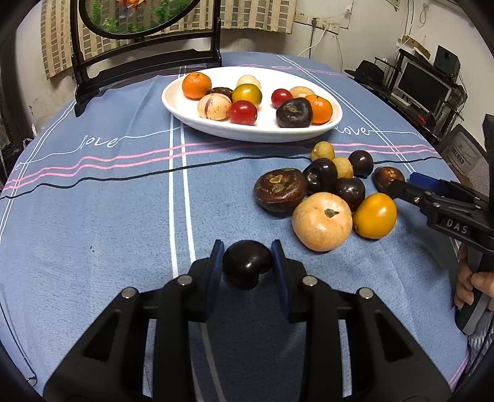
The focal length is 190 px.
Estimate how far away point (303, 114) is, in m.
0.201
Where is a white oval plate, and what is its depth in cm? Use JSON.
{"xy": [185, 114], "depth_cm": 16.9}
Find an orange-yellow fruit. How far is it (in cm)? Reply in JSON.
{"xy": [374, 215], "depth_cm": 12.4}
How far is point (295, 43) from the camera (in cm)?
86.2
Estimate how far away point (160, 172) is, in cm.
16.7
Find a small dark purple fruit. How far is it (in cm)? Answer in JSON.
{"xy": [247, 266], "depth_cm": 10.2}
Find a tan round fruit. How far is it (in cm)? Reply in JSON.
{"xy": [321, 221], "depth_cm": 11.7}
